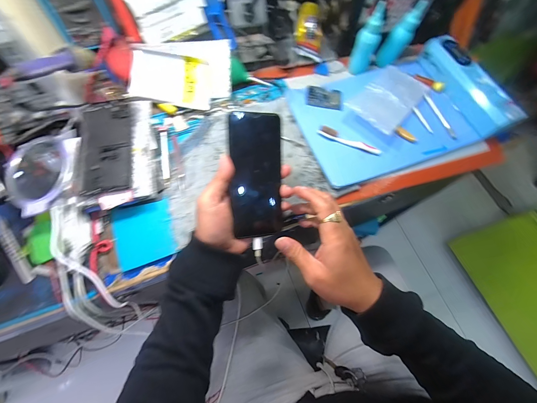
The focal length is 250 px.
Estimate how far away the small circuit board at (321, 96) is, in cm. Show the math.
Opposite edges: (306, 95), (341, 100)
True span across the view: about 6.5 cm
Span in the image = sqrt((341 - 306)^2 + (100 - 95)^2) = 35 px
Distance = focal length * true span / span in the image = 250 * 6.5 / 35 = 46.4 cm
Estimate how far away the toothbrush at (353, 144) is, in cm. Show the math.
Opposite edges: (319, 129), (380, 153)
True span across the view: about 11.0 cm
Span in the image = sqrt((380 - 319)^2 + (153 - 129)^2) = 66 px
Distance = focal length * true span / span in the image = 250 * 11.0 / 66 = 41.7 cm
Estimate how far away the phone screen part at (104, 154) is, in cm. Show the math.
Opposite edges: (106, 102), (106, 193)
True span across the view: about 13.5 cm
Span in the image = 193 - 102 = 91 px
Distance = focal length * true span / span in the image = 250 * 13.5 / 91 = 37.1 cm
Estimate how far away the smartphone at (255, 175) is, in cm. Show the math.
Opposite edges: (253, 111), (256, 237)
True span across the view: about 16.4 cm
Span in the image = sqrt((256 - 253)^2 + (237 - 111)^2) = 126 px
Distance = focal length * true span / span in the image = 250 * 16.4 / 126 = 32.5 cm
